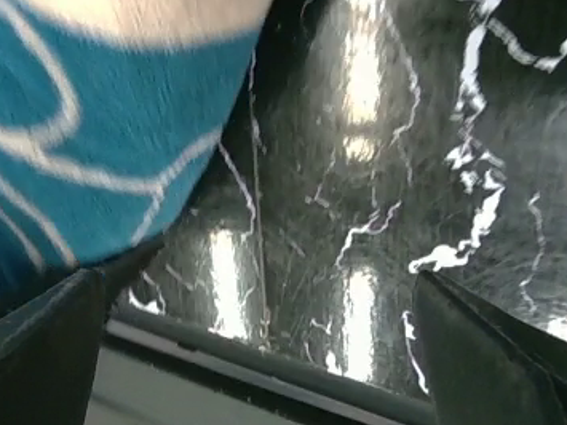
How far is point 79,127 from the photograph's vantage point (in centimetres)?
17.1

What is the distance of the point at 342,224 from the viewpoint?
24.0cm

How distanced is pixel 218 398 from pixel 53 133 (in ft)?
0.686

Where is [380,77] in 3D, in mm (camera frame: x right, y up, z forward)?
(31, 44, 202)

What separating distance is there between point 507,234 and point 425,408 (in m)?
0.100

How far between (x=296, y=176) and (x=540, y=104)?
9.1 cm

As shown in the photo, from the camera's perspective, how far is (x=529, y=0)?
17.1cm

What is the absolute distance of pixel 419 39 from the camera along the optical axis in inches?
7.48

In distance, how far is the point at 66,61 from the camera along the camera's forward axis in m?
0.156

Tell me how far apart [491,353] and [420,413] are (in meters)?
0.191

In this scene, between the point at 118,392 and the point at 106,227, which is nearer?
the point at 106,227

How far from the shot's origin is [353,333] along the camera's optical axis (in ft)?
0.879

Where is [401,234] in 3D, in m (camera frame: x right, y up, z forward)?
(0.043, -0.008, 0.230)

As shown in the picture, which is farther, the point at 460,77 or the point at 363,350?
the point at 363,350

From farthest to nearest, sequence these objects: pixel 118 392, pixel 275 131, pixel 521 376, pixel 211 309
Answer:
pixel 118 392, pixel 211 309, pixel 275 131, pixel 521 376

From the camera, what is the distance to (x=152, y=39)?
0.154 meters

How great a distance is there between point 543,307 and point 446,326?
11.0 cm

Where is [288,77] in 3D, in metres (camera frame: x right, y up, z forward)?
(0.002, 0.047, 0.218)

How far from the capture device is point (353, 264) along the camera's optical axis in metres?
0.248

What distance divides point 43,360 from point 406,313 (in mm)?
168

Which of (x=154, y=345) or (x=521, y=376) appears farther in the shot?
(x=154, y=345)

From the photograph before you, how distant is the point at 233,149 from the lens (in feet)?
0.806

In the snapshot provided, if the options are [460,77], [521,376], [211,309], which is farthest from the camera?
[211,309]
